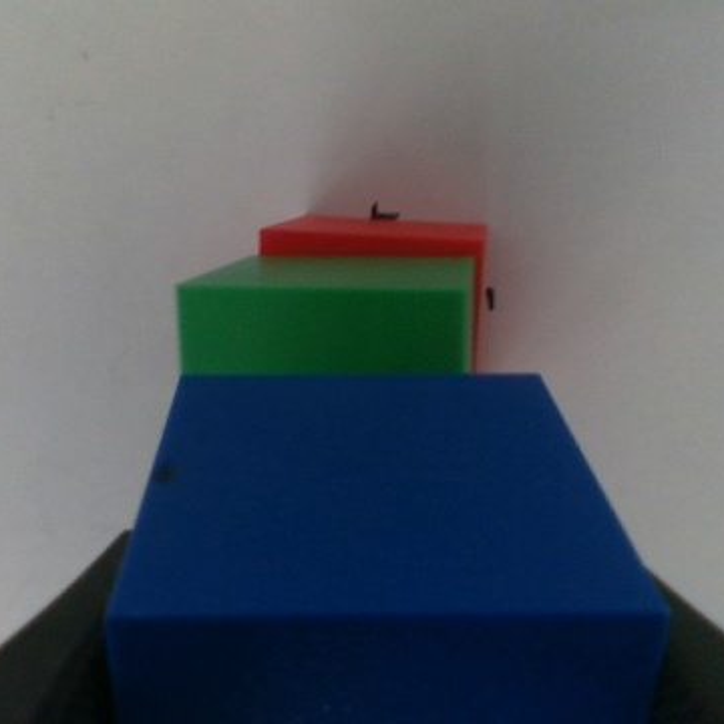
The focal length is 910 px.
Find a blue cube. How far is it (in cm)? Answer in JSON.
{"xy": [385, 574], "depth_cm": 9.3}
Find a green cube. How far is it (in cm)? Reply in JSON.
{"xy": [282, 314], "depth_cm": 15.0}
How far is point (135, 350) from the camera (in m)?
0.256
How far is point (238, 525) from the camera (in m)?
0.098
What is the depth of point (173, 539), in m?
0.096
